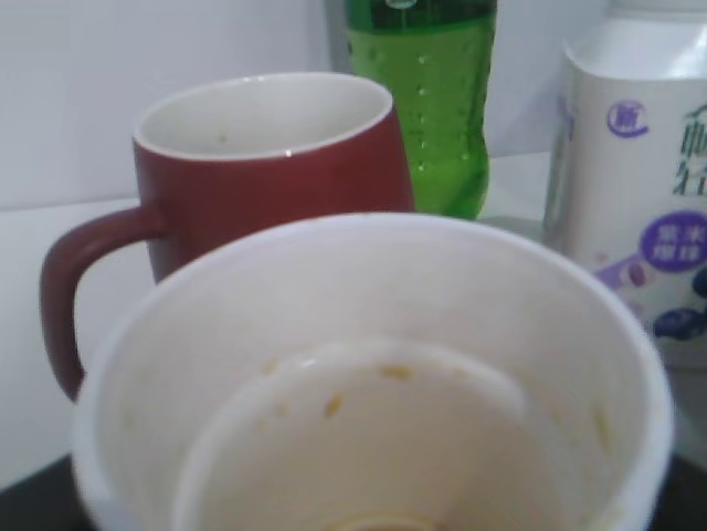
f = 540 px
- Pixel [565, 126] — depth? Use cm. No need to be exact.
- Approximately 16 centimetres
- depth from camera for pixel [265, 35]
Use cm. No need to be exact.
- Approximately 29 centimetres
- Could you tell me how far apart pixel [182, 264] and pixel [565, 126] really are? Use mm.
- Approximately 116 millimetres
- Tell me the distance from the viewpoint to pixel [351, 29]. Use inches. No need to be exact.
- Approximately 8 inches
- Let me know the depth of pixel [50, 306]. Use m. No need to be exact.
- Approximately 0.14 metres
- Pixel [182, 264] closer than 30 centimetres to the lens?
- Yep
